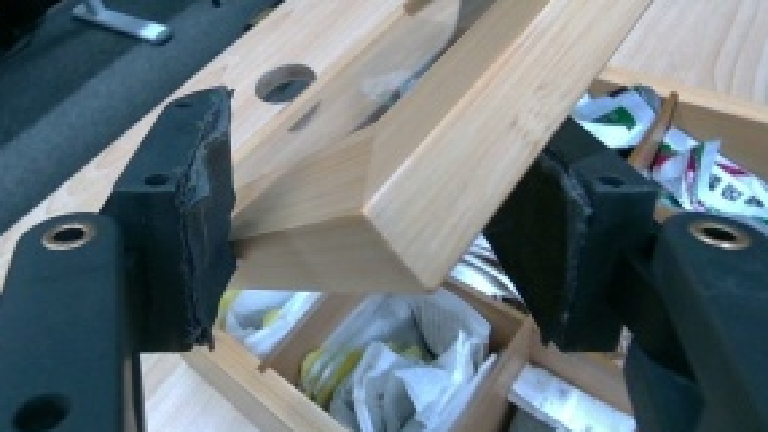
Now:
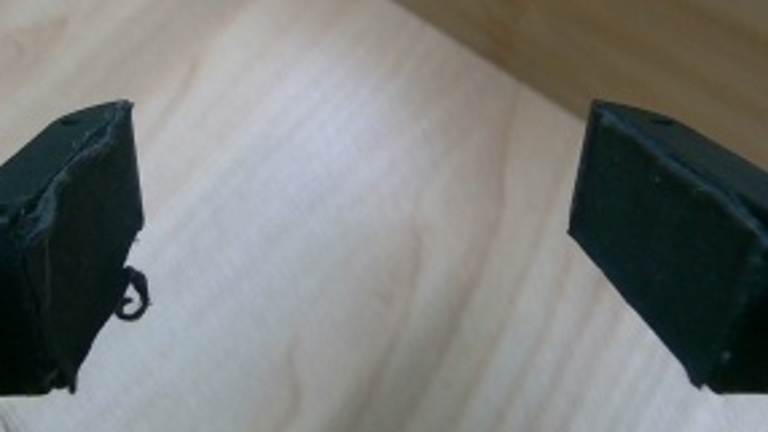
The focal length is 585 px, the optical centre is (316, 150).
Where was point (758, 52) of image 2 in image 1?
out of view
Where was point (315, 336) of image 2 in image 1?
out of view
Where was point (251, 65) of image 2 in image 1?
out of view
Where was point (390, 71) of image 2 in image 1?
out of view
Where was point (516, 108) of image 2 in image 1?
out of view
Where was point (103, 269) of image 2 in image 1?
on the gripper
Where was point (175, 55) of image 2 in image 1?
out of view
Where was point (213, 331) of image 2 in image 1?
out of view
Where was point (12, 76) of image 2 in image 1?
out of view
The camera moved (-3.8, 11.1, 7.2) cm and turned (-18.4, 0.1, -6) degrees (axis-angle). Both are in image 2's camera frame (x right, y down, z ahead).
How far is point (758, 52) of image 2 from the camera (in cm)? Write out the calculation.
In image 1: out of view, so can't triangulate
Depth ≈ 11.9 cm
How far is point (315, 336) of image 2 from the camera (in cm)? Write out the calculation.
In image 1: out of view, so can't triangulate
Depth ≈ 16.0 cm
